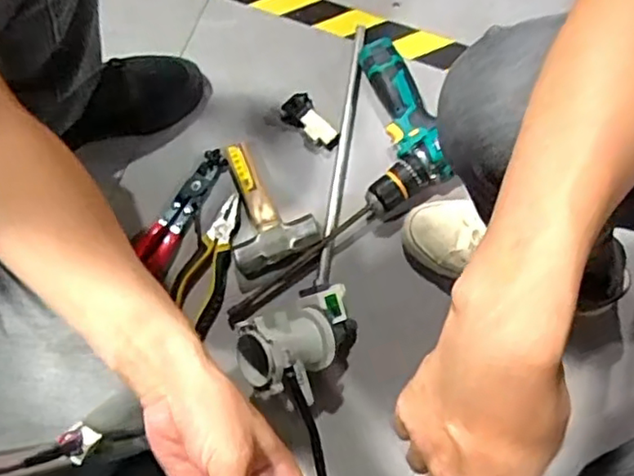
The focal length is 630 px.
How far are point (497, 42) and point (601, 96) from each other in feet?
0.374

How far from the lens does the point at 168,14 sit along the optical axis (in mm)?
890

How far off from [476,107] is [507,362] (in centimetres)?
17.5

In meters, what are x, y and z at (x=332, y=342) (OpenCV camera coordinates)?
(0.018, 0.121, 0.729)

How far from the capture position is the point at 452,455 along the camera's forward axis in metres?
0.319

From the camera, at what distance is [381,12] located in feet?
2.946

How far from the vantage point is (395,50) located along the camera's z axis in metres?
0.837

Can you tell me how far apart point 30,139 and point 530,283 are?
0.358 meters

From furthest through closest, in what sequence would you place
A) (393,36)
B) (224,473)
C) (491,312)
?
1. (393,36)
2. (224,473)
3. (491,312)

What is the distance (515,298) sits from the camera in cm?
29.3

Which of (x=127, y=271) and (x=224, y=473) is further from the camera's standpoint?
(x=127, y=271)

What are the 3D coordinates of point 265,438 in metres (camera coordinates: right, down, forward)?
(-0.032, 0.124, 0.389)

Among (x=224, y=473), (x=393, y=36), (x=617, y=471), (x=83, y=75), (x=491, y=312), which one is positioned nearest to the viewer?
(x=491, y=312)

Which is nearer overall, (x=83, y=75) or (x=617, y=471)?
(x=617, y=471)

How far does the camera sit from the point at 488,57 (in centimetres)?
39.9

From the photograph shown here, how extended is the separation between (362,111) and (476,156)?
468 millimetres

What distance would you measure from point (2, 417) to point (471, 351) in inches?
14.78

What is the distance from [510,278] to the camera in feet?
0.968

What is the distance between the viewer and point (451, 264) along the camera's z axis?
76.7cm

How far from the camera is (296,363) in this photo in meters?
0.686

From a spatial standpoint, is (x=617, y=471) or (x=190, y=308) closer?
(x=617, y=471)

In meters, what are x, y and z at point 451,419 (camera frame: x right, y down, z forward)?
(0.067, 0.091, 0.315)

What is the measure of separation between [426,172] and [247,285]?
0.265 metres
